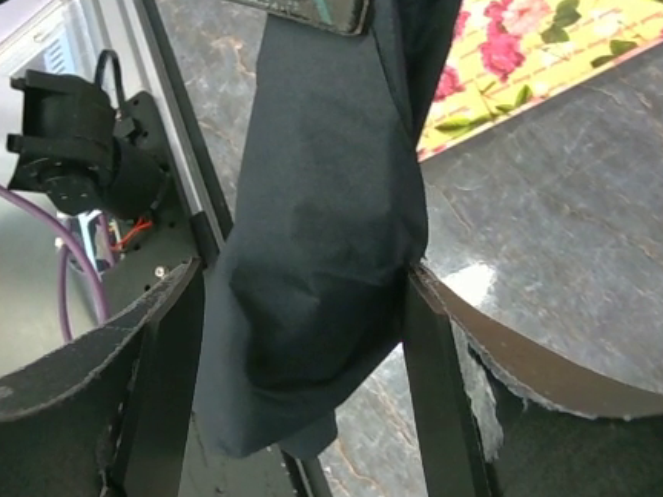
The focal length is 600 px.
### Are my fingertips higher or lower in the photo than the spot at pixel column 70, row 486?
Higher

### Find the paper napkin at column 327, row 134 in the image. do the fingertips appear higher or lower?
Lower

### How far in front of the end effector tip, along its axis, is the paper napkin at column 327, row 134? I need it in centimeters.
Approximately 1.4 centimeters

